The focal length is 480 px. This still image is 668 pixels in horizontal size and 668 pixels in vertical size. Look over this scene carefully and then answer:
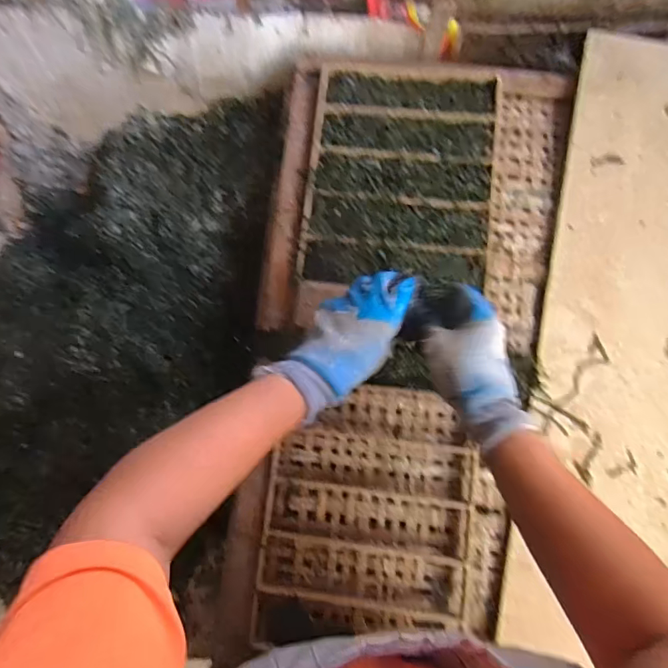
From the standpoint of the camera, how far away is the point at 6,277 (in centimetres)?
63.0

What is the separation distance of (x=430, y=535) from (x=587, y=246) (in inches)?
15.62

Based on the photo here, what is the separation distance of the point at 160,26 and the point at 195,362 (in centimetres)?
48.1

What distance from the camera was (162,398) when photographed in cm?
58.6

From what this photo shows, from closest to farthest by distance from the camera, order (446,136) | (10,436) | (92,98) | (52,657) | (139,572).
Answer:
(52,657) < (139,572) < (10,436) < (446,136) < (92,98)

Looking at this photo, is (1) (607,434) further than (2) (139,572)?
Yes

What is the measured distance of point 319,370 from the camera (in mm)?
439

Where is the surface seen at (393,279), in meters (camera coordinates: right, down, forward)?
(0.055, -0.053, 0.460)

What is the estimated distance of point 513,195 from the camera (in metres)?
0.622

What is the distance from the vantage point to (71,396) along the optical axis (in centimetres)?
53.1

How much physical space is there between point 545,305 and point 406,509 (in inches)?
11.74

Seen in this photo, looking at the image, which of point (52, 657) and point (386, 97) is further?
point (386, 97)

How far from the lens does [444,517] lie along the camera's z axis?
0.570 meters

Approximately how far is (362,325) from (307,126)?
12.92 inches

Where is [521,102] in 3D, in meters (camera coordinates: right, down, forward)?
(0.248, -0.310, 0.652)

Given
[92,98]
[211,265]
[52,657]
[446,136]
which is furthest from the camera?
[92,98]

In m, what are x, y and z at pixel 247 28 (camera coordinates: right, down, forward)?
(-0.122, -0.427, 0.651)

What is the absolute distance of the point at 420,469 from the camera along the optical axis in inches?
22.65

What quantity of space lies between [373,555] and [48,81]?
2.831 ft

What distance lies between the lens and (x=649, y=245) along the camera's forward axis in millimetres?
607

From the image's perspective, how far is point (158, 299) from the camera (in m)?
0.625

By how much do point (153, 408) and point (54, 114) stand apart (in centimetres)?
59.4

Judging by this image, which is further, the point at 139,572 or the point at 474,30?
the point at 474,30
